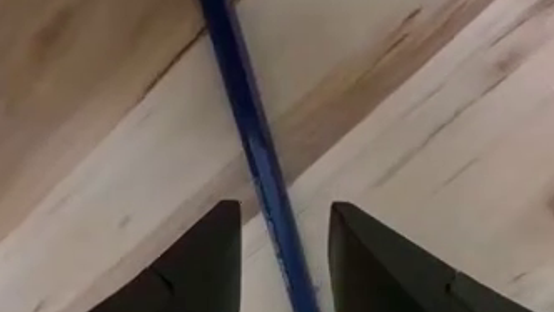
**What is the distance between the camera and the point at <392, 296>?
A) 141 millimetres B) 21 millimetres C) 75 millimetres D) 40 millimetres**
C) 75 millimetres

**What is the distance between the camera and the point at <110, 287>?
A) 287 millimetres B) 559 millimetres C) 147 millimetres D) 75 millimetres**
C) 147 millimetres

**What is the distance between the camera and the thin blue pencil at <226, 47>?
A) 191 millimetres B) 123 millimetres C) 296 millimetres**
B) 123 millimetres

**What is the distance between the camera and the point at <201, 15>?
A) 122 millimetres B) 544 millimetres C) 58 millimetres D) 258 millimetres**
A) 122 millimetres

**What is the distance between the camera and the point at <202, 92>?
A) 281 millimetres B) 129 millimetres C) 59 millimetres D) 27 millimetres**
B) 129 millimetres

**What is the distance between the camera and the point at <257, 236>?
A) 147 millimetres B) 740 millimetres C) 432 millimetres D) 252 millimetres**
A) 147 millimetres

